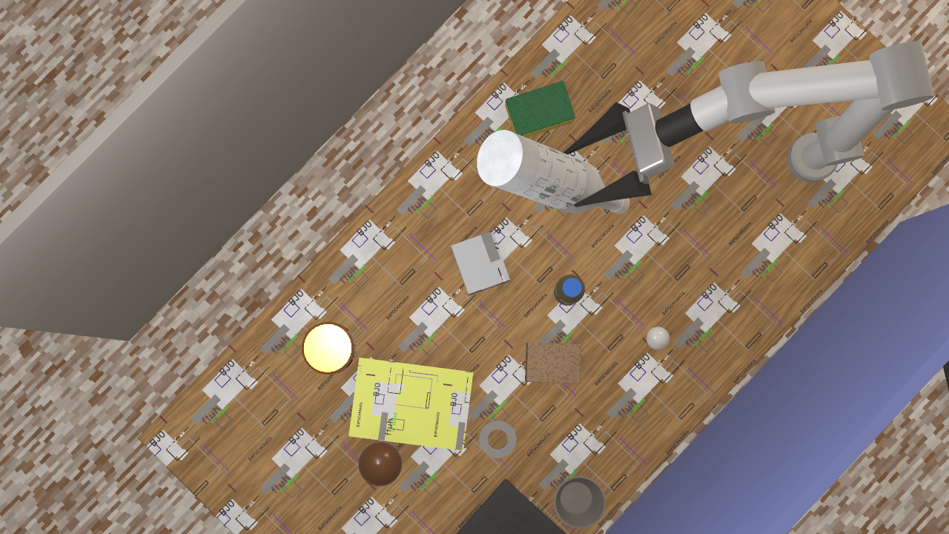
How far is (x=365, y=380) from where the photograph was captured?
2098mm

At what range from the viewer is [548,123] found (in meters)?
2.105

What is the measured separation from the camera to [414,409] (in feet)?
6.870

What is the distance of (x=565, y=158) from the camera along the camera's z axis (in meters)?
1.765

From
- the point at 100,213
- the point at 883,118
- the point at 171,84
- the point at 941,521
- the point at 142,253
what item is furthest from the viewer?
the point at 941,521

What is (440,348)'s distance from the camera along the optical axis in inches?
83.19

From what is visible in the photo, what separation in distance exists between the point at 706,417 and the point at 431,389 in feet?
2.911

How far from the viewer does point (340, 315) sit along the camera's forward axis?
2.118 meters

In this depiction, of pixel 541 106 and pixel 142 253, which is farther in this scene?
pixel 142 253

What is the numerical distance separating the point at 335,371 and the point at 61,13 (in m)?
1.263

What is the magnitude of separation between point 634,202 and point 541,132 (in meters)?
0.193

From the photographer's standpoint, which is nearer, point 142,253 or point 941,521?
point 142,253

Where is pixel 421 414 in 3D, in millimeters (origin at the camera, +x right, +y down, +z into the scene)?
(-86, 240, 2093)

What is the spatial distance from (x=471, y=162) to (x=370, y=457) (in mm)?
510

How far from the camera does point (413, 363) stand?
2.111 m

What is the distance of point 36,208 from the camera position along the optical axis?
1774mm

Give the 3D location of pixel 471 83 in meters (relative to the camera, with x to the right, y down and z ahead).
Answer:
(-0.006, -0.403, 2.831)

